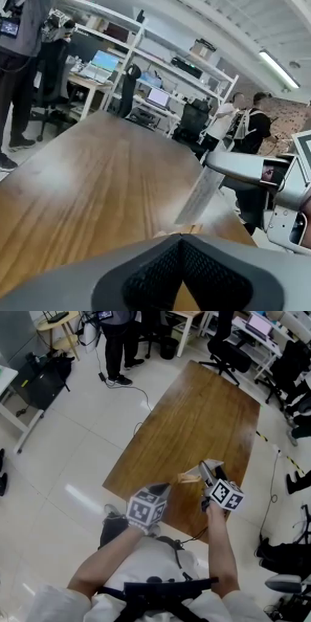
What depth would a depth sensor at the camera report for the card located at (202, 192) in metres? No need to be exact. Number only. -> 0.2
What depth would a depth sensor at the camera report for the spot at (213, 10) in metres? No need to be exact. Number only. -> 2.2
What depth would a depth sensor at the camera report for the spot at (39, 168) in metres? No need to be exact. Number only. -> 0.3
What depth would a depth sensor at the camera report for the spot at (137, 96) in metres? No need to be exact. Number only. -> 2.5
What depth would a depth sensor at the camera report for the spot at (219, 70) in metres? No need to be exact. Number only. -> 2.5
